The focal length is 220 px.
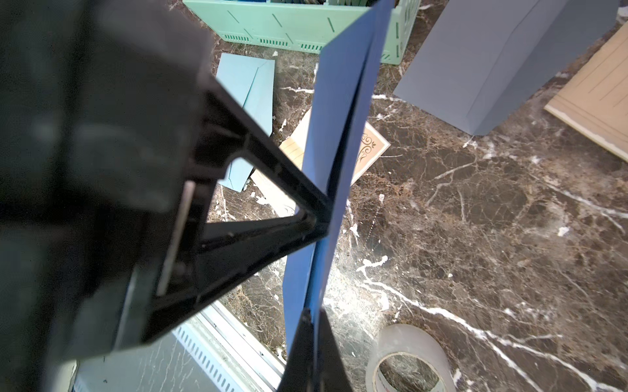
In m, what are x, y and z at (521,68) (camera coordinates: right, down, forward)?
(0.240, -0.137, 0.250)

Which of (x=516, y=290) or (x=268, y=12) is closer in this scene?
(x=516, y=290)

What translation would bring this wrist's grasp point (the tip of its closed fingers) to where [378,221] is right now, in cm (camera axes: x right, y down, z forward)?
(9.3, -1.9, 21.3)

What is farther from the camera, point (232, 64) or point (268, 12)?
point (232, 64)

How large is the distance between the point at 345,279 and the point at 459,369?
0.17 metres

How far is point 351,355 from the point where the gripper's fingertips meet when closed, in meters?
0.28

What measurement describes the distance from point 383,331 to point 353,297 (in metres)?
0.05

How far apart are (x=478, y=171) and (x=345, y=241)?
0.613 ft

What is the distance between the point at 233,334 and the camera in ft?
1.31

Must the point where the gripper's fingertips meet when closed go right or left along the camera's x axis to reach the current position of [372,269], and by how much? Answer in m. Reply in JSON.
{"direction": "right", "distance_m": 0.085}

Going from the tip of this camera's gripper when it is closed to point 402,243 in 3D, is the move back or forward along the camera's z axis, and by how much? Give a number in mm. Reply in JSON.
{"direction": "forward", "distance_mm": 201}

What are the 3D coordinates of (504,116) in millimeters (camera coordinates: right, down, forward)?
(218, -84, 247)

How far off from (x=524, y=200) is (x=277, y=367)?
1.362 feet

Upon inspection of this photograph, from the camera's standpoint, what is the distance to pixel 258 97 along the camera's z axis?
1.243 ft

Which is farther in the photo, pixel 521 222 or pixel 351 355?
pixel 351 355

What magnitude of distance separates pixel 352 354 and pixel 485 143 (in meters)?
0.32

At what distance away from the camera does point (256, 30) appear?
1.105 feet

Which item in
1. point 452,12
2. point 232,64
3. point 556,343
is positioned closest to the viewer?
point 556,343

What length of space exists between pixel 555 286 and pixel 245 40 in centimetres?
53.3

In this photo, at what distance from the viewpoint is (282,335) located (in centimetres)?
36.2

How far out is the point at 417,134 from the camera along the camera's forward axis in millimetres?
291

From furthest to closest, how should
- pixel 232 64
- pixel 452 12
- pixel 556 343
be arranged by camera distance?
1. pixel 232 64
2. pixel 452 12
3. pixel 556 343

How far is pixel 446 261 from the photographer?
27.7 cm

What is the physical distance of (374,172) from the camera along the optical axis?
0.31 metres

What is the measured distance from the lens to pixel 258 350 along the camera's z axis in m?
0.38

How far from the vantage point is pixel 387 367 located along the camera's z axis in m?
0.30

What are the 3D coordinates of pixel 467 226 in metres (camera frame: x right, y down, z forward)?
(0.192, 0.034, 0.269)
